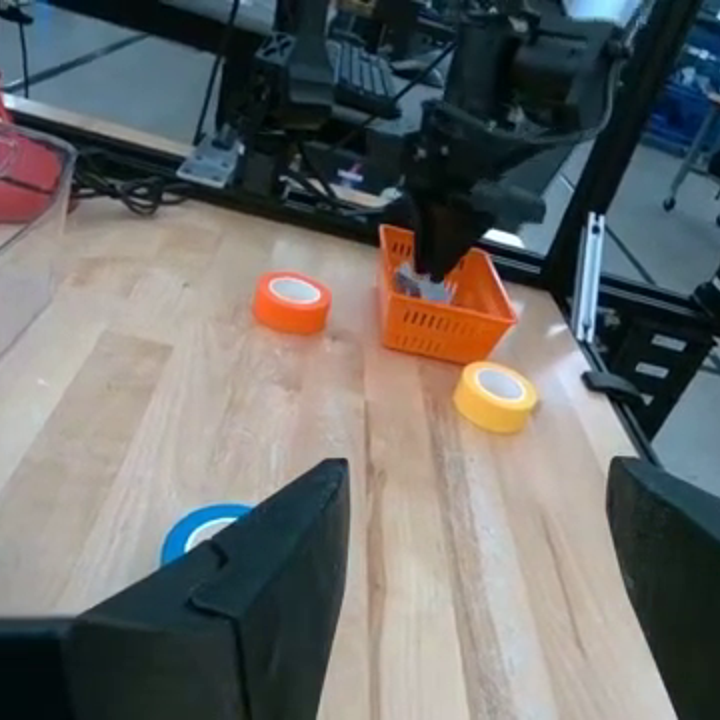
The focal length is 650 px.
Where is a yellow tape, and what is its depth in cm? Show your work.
Position in the image: (495, 399)
Opposite edges: (461, 381), (529, 415)
Size in pixels = sqrt((529 - 461)^2 + (415 - 381)^2) = 76 px
Actual size: about 5.7 cm
Depth = focal length * actual size / size in pixels = 650 * 5.7 / 76 = 48.8 cm
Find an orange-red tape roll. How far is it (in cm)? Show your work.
Position in the image: (295, 299)
Opposite edges: (257, 294), (327, 312)
Size in pixels = sqrt((327 - 257)^2 + (312 - 294)^2) = 72 px
Actual size: about 5.6 cm
Depth = focal length * actual size / size in pixels = 650 * 5.6 / 72 = 50.6 cm
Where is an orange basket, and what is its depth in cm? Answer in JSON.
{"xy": [455, 333], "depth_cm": 53.4}
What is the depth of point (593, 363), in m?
0.645
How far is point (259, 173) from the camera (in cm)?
69.2
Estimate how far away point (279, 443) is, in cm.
40.4
